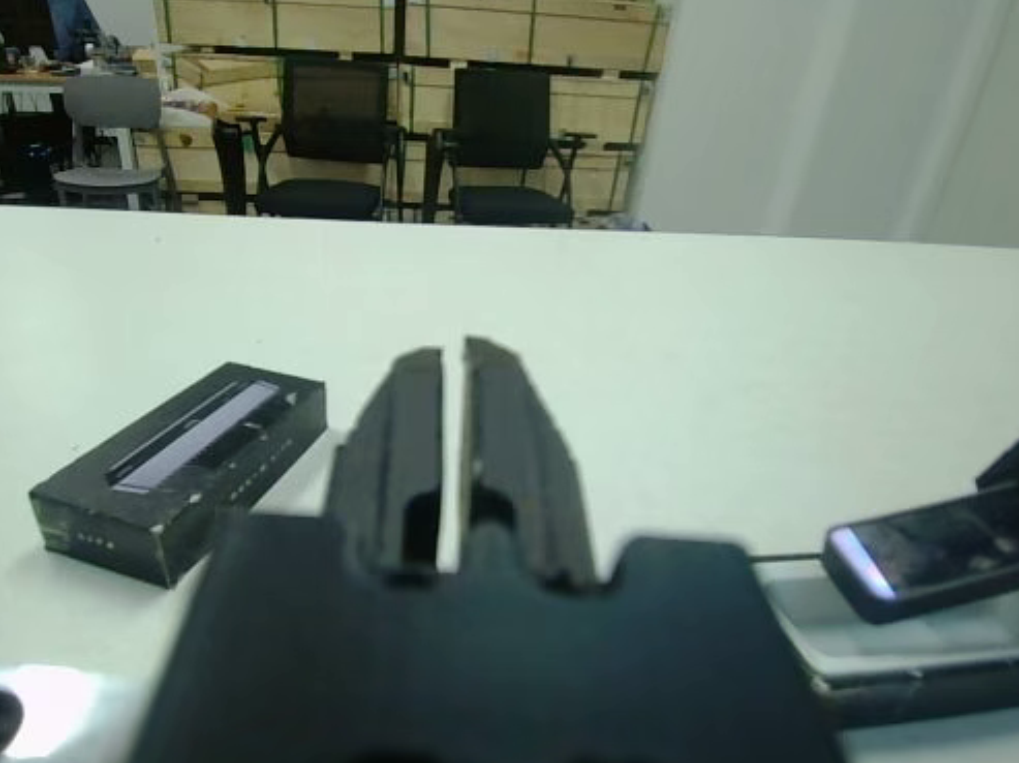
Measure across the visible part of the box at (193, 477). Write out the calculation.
Real size ≈ 11.5 cm
Edge pixels: (74, 555), (323, 393)
Apparent size = √((323 - 74)² + (555 - 393)²) = 297 px
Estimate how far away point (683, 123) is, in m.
2.046
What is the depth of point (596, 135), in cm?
213.9
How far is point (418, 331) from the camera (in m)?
0.403
